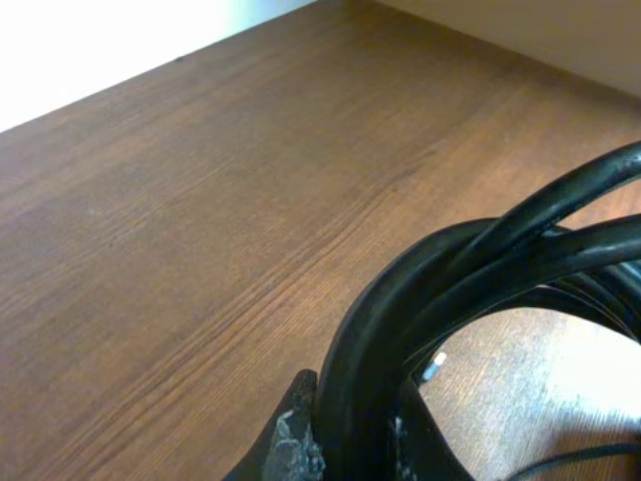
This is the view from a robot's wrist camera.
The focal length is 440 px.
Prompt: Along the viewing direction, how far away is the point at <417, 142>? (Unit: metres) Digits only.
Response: 0.568

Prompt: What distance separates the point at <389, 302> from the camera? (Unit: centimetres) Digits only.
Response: 8.1

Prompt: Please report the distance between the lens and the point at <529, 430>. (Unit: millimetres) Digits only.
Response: 325

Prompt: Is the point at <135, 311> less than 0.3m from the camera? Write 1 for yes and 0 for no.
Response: 0

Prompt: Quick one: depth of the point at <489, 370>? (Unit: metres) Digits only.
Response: 0.358

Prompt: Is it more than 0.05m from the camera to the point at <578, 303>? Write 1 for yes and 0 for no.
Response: 1

